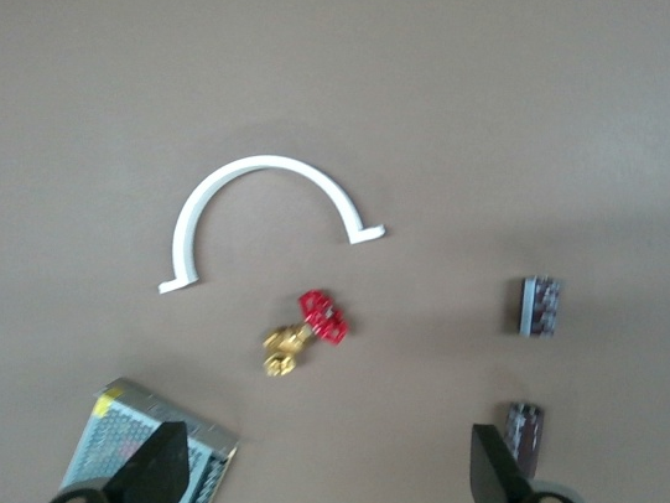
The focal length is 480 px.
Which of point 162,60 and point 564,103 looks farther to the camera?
point 162,60

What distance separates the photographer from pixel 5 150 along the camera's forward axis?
1.498 feet

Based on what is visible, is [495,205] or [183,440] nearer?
[183,440]

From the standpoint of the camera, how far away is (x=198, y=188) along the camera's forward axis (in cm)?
41.6

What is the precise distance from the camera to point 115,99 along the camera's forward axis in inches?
17.36

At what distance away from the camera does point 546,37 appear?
15.51 inches

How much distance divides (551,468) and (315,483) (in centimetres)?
22.0

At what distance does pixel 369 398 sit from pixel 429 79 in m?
0.286

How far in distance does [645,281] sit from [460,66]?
245mm

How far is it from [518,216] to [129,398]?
1.252 feet

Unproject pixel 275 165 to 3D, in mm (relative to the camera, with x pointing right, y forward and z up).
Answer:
(-49, 411, 72)

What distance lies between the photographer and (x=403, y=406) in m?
0.432

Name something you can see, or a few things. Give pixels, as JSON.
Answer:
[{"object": "silver mesh box", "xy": [110, 440]}]

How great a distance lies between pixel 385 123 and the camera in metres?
0.415

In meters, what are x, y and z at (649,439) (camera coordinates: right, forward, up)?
(0.283, 0.408, -0.169)

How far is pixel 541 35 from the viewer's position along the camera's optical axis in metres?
0.394

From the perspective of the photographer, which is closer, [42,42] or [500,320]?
[500,320]

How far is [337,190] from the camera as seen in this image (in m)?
0.402
